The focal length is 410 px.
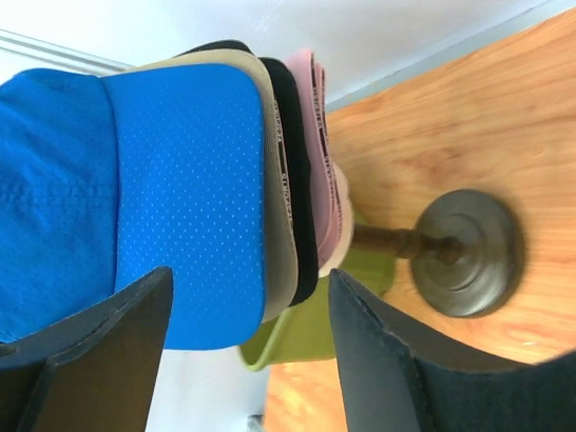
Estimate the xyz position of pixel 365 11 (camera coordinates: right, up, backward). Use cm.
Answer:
(10.2, 27.1, -55.1)

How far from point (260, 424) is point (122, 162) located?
878 mm

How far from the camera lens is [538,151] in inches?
17.74

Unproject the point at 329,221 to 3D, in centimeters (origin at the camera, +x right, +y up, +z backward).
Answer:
(2.3, -0.3, -22.8)

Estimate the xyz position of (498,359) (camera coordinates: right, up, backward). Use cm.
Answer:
(3.7, -2.6, -7.4)

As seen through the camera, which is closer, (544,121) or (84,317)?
(84,317)

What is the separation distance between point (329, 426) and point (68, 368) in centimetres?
71.5

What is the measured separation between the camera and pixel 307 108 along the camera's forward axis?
220mm

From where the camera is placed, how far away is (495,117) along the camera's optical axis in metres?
0.51

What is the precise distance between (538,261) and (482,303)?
0.07 meters

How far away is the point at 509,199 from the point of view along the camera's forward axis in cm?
47.2

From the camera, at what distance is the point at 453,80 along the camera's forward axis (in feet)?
1.89

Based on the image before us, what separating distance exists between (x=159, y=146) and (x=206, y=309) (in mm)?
83

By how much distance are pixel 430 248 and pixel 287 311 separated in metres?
0.20

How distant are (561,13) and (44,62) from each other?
840 mm

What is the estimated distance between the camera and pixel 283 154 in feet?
0.63

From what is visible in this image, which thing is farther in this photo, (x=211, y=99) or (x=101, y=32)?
(x=101, y=32)

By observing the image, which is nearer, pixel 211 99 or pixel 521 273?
pixel 211 99

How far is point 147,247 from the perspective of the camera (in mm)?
199

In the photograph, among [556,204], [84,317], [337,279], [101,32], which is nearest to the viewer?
[84,317]

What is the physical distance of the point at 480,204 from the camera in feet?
1.57

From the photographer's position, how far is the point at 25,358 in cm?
6.6

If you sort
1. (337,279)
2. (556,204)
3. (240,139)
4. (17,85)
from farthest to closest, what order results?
(556,204) → (17,85) → (240,139) → (337,279)
